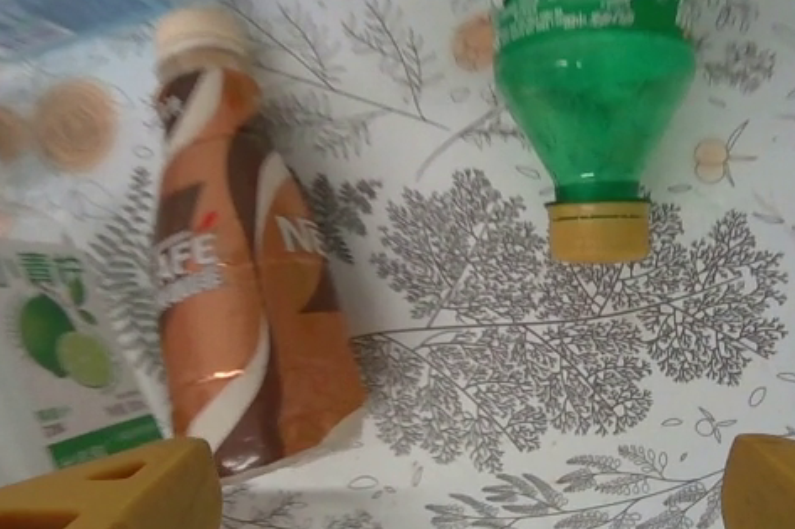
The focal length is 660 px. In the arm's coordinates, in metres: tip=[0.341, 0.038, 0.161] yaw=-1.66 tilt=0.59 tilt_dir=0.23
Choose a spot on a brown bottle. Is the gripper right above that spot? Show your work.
Brown bottle: pixel (249, 314)
Going straight down, the gripper lands at: (554, 362)
Error right in the image ≈ -0.084 m
Error up in the image ≈ 0.019 m
Image right, in the arm's axes = (cos(yaw), sin(yaw)) = (cos(-1.66), sin(-1.66)) = (-0.089, -0.996)
Image up, in the arm's axes = (-sin(yaw), cos(yaw)) = (0.996, -0.089)
Move = error right × image right + error up × image up = -0.084 × (-0.089, -0.996) + 0.019 × (0.996, -0.089) = (0.026, 0.082) m
Target = tip + move = (0.341, 0.038) + (0.026, 0.082) = (0.367, 0.120) m
Distance to move = √(0.026² + 0.082²) = 0.086 m
Lined up (within 0.02 m)? 0.086 ≥ 0.02, so no
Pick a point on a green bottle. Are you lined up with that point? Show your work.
Green bottle: pixel (592, 29)
Going straight down, the gripper lands at: (554, 362)
Error right in the image ≈ 0.018 m
Error up in the image ≈ 0.095 m
Image right, in the arm's axes = (cos(yaw), sin(yaw)) = (cos(-1.66), sin(-1.66)) = (-0.089, -0.996)
Image up, in the arm's axes = (-sin(yaw), cos(yaw)) = (0.996, -0.089)
Move = error right × image right + error up × image up = 0.018 × (-0.089, -0.996) + 0.095 × (0.996, -0.089) = (0.093, -0.026) m
Target = tip + move = (0.341, 0.038) + (0.093, -0.026) = (0.434, 0.012) m
Distance to move = √(0.093² + (-0.026)²) = 0.097 m
Lined up (within 0.02 m)? 0.097 ≥ 0.02, so no
